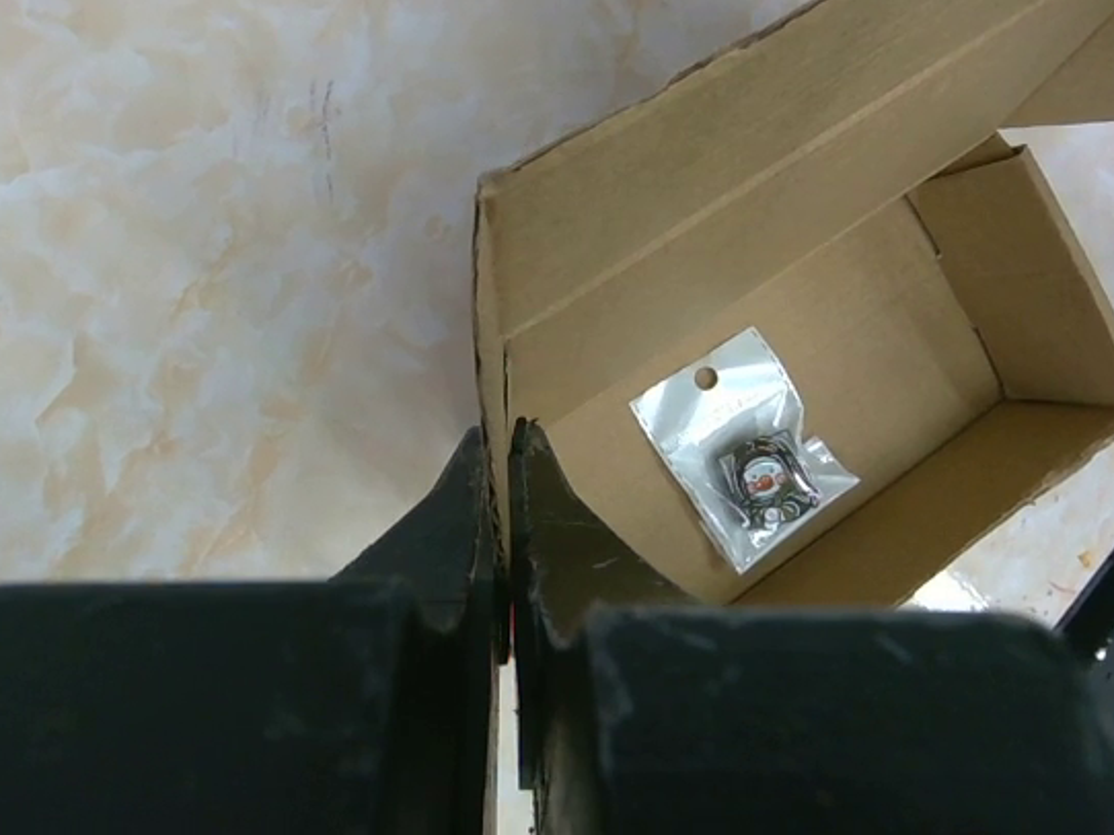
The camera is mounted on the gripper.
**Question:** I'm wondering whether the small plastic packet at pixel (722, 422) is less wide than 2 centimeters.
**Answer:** no

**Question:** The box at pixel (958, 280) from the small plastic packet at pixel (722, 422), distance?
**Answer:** 10.0 centimeters

